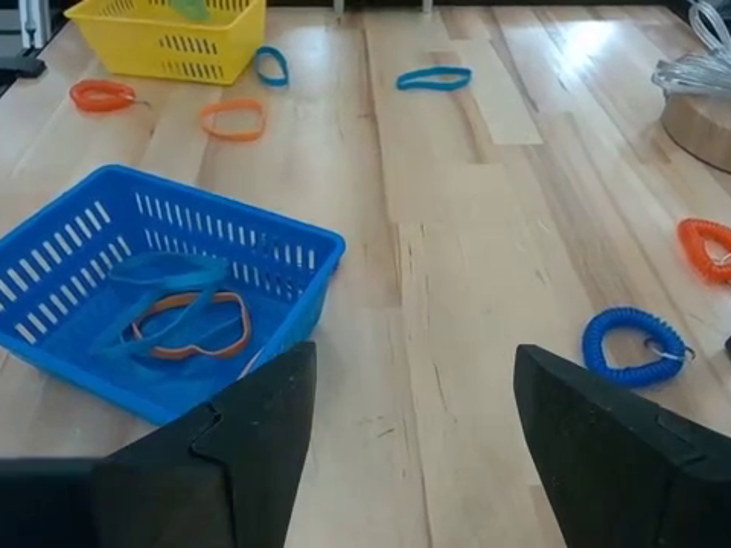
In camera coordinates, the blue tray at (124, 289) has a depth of 0.29 m.
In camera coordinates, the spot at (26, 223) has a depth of 0.25 m.
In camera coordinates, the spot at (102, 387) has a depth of 0.18 m.
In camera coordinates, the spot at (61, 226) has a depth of 0.26 m.
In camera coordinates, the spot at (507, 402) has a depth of 0.24 m.
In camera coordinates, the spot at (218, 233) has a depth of 0.27 m.
